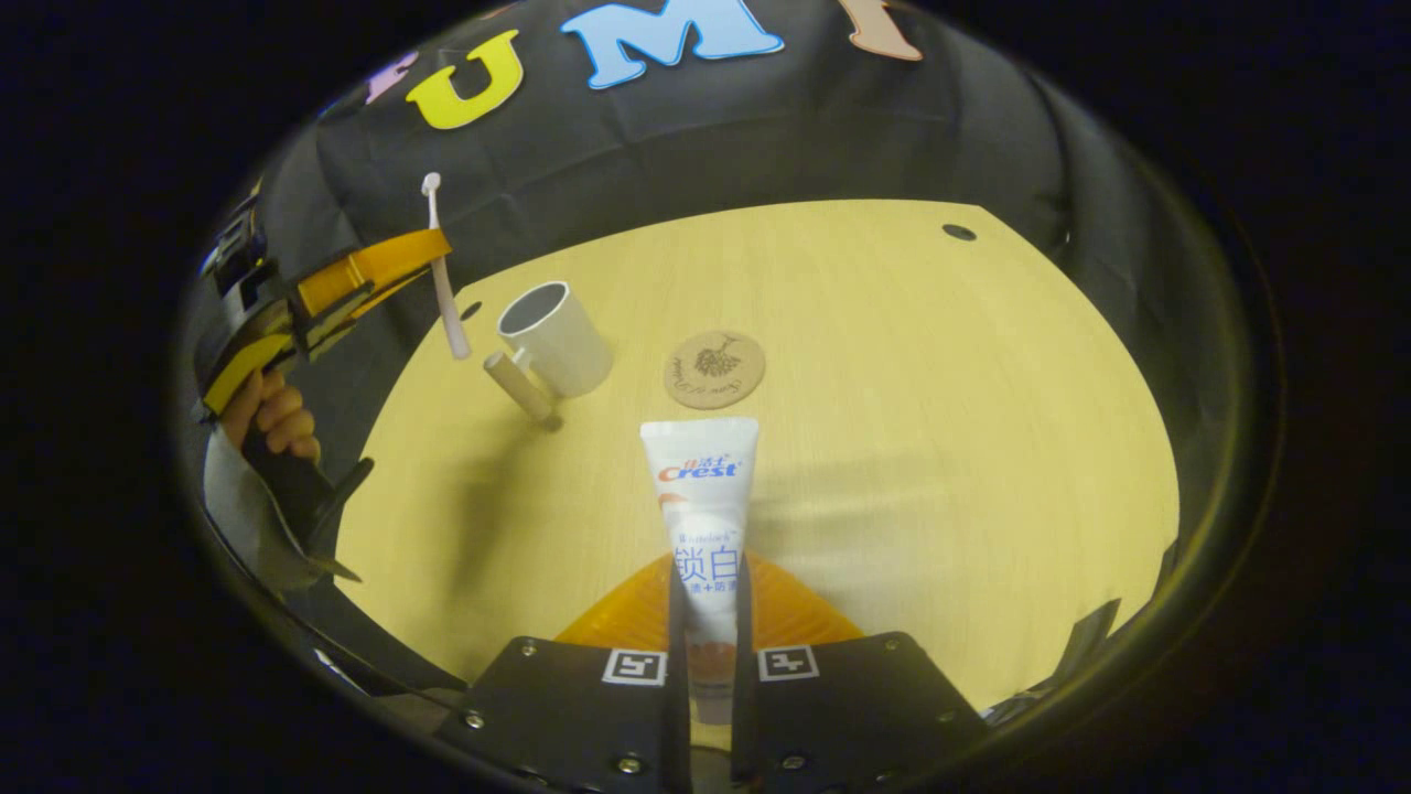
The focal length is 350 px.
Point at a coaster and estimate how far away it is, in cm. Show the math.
Location: (718, 360)
Endpoints: (666, 369), (763, 369)
Apparent size = 763 - 666 = 97 px
Physical size ~ 9.2 cm
Depth = focal length * physical size / apparent size = 350 * 9.2 / 97 = 33.2 cm
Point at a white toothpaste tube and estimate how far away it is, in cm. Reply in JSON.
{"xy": [698, 450], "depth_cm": 13.2}
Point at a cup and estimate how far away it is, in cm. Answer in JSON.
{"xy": [546, 329], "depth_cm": 27.2}
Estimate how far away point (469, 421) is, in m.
0.363
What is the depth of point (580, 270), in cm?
52.6
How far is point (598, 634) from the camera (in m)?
0.078
